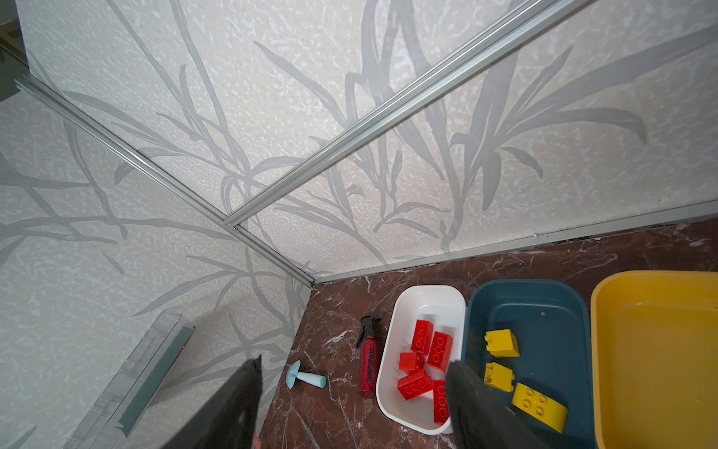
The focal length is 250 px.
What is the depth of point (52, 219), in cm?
60.7
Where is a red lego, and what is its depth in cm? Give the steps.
Pixel: (412, 385)
Endpoints: (400, 392), (430, 377)
Size in the image = sqrt((430 - 400)^2 + (392 - 377)^2) = 34 px
Physical size ≈ 6.7 cm
Distance = focal length * physical size / size in the image = 250 * 6.7 / 34 = 49.3 cm
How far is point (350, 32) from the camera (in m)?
0.371
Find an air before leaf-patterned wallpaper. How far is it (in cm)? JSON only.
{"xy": [110, 254], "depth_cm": 66.4}
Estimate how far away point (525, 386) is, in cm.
38.8
